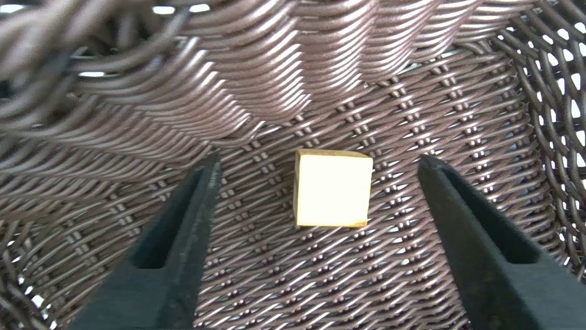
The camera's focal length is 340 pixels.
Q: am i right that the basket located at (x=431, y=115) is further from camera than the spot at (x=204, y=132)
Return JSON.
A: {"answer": true}
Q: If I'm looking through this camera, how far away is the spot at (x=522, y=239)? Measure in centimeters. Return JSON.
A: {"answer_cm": 8.4}
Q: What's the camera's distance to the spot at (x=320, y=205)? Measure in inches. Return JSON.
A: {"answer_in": 4.8}
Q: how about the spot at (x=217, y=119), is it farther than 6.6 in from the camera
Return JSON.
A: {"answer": false}
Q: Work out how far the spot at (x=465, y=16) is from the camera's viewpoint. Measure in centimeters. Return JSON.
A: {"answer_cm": 11.8}
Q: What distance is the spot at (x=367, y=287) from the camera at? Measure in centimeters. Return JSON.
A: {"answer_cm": 16.3}
